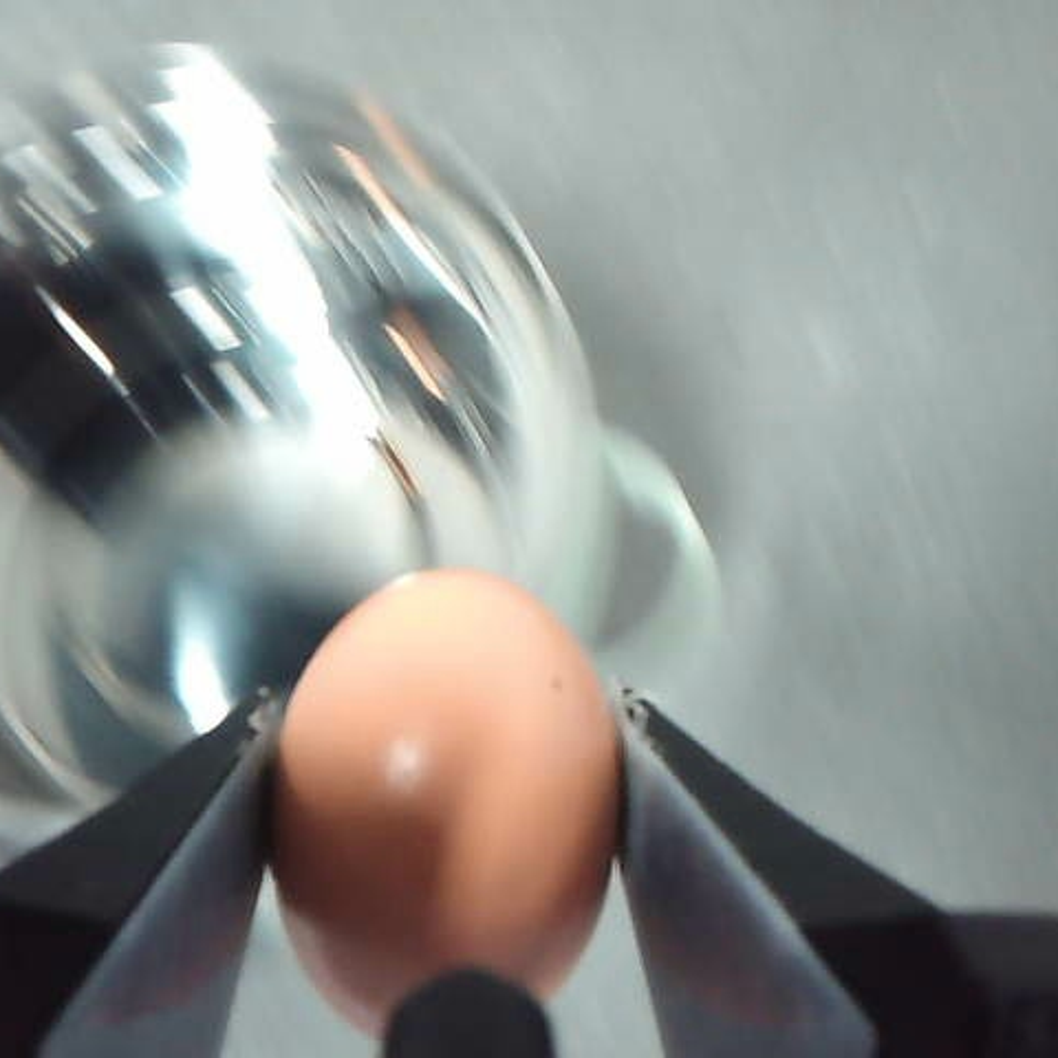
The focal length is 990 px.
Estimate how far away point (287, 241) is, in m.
0.308
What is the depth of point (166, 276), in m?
0.326
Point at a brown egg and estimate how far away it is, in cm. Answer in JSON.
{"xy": [446, 805], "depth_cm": 10.1}
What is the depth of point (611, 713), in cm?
12.7
